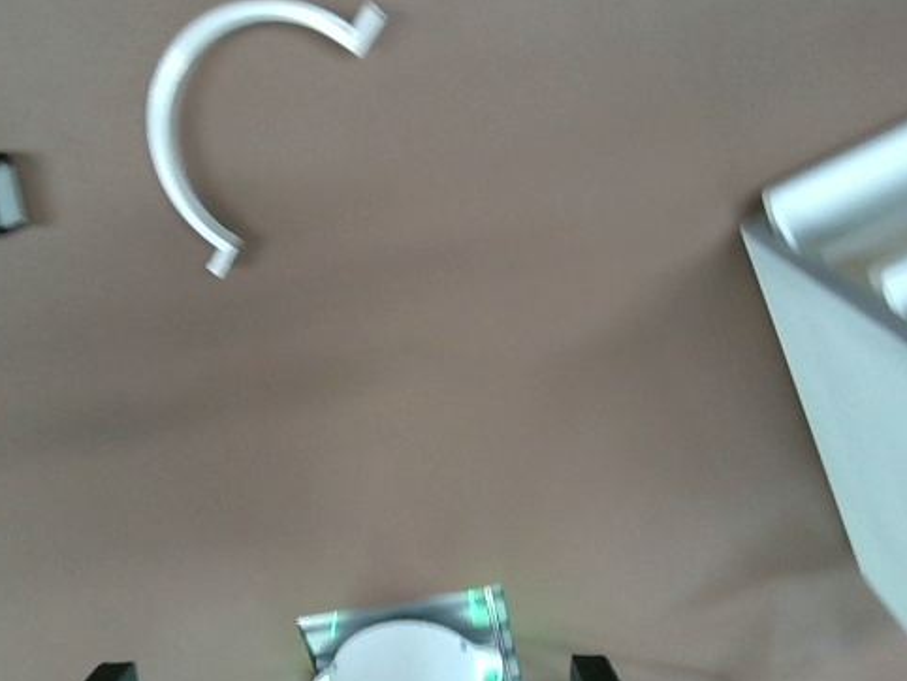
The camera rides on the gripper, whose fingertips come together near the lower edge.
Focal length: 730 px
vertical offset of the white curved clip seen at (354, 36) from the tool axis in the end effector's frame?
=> You'd move 251mm up.
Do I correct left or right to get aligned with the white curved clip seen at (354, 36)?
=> The white curved clip seen at (354, 36)? left.
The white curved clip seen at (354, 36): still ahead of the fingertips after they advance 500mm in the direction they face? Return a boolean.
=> False
